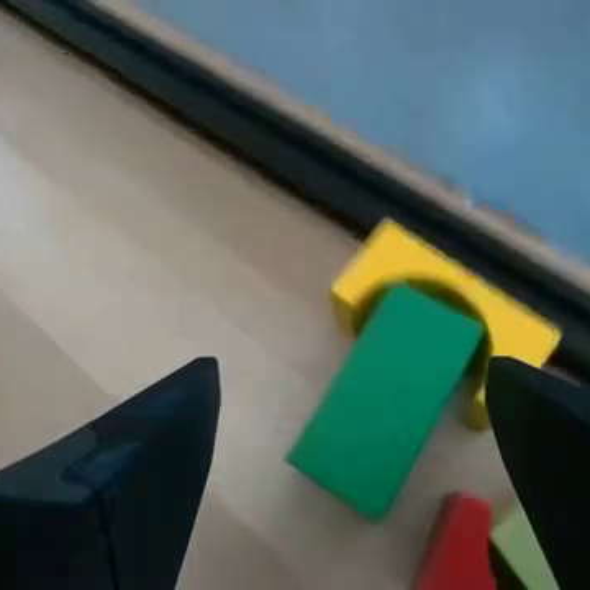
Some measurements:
What is the longest measurement of the green block @ (364, 435)? Use a full sentence.
The maximum extent of the green block @ (364, 435) is roughly 6 cm.
How much distance separates the camera from the yellow block @ (397, 259)? Use a full sentence.
Relative to the camera, the yellow block @ (397, 259) sits at a depth of 16 cm.
gripper aperture needed for the green block @ (364, 435)? Use a full sentence.
Measured across, the green block @ (364, 435) comes to 3 cm.
What depth would a depth sensor at the camera report for the red block @ (456, 564)? Use a full sentence.
Relative to the camera, the red block @ (456, 564) sits at a depth of 13 cm.
